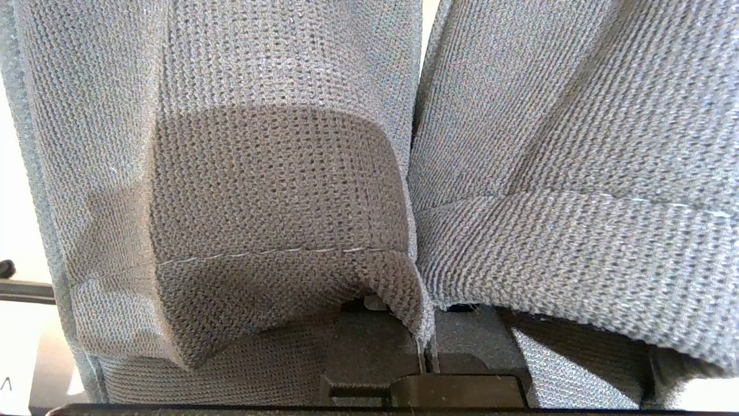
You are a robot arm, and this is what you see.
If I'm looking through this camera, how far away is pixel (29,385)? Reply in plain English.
Approximately 32.4 cm.

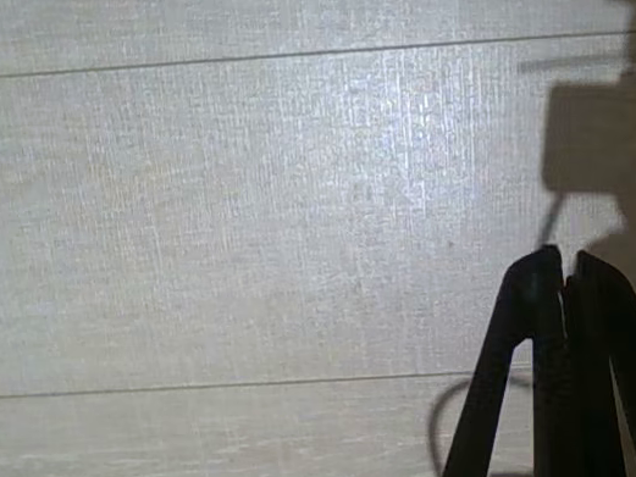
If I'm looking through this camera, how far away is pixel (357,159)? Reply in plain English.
Approximately 47.3 cm.

